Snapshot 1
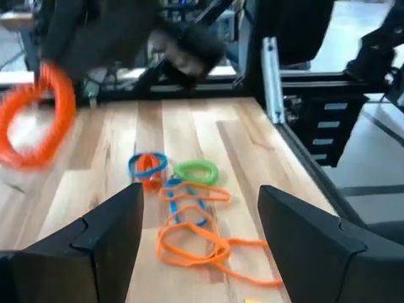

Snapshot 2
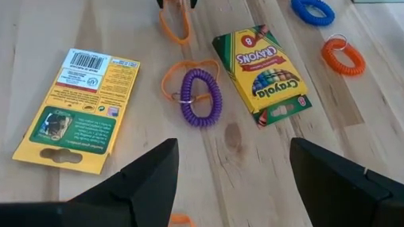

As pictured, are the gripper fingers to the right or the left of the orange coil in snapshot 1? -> right
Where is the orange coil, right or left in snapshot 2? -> right
